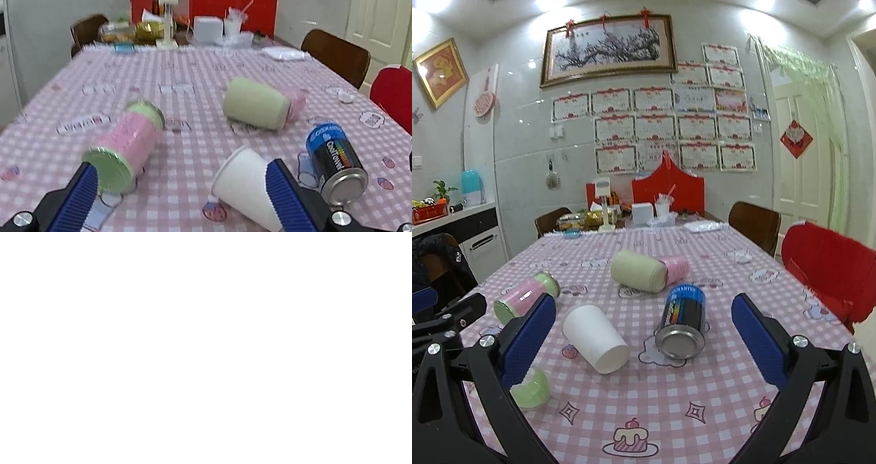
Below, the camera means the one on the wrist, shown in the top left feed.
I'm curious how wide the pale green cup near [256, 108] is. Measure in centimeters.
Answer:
7.2
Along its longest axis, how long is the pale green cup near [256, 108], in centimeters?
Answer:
10.8
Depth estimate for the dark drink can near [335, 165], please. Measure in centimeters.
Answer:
26.7
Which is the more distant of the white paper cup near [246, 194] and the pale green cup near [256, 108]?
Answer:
pale green cup
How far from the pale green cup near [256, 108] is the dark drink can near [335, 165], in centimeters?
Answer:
17.7
